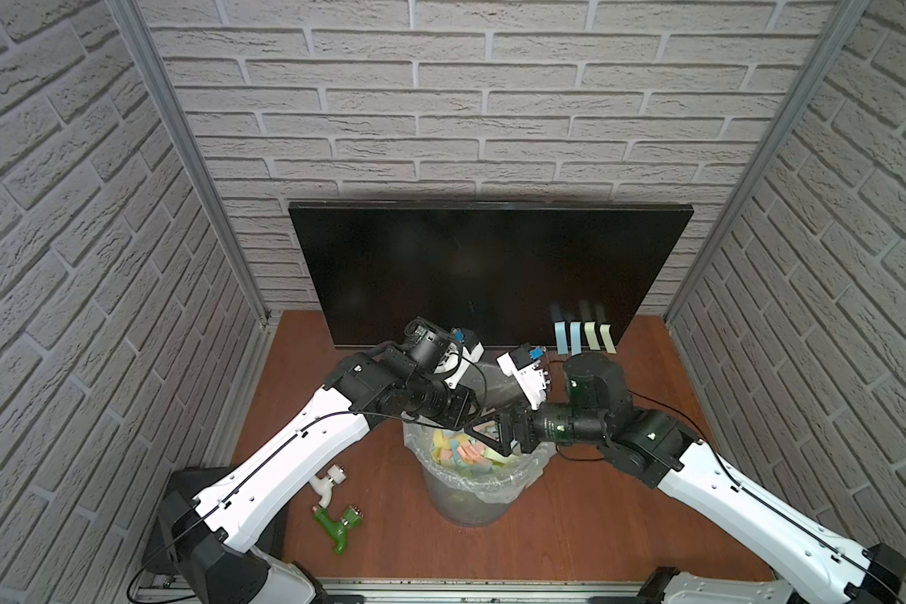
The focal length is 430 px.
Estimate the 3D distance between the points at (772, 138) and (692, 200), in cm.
17.5
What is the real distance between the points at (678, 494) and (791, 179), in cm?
73.9
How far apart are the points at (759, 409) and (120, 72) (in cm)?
136.9
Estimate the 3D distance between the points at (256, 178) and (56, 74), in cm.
38.0
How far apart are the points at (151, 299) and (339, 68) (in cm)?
54.8
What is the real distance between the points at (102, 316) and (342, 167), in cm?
53.4
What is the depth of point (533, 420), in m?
0.600
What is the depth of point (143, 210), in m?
0.768
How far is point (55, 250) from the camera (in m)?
0.594
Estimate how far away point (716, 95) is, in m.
0.819
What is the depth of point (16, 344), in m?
0.541
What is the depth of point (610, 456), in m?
0.530
